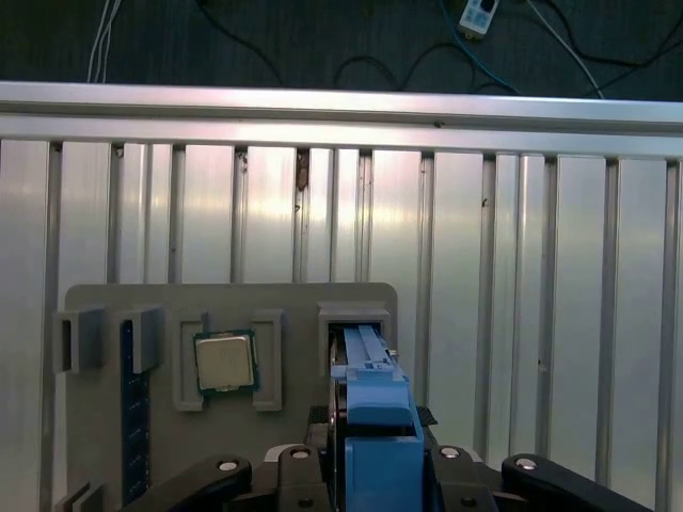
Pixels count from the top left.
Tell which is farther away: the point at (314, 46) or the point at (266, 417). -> The point at (314, 46).
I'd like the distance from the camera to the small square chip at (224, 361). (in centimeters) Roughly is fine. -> 25cm.
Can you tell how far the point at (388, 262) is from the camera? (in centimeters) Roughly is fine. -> 27cm.
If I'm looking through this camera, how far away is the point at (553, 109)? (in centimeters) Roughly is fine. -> 27cm.
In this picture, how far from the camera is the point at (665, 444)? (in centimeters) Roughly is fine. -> 27cm.
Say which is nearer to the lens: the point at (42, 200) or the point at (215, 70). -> The point at (42, 200).
